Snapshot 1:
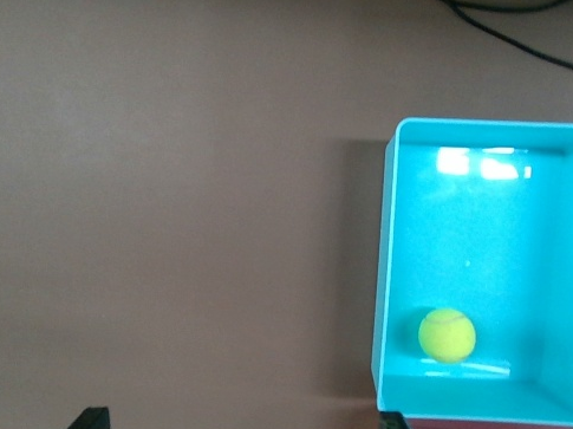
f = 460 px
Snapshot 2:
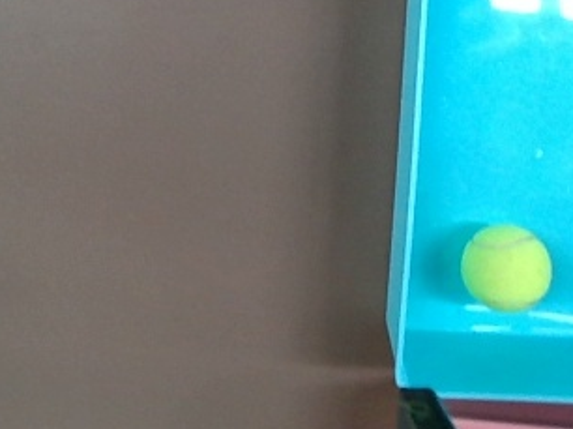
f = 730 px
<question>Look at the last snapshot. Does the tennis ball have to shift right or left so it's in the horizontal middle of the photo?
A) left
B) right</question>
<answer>A</answer>
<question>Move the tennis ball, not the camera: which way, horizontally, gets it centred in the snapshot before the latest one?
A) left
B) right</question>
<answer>A</answer>
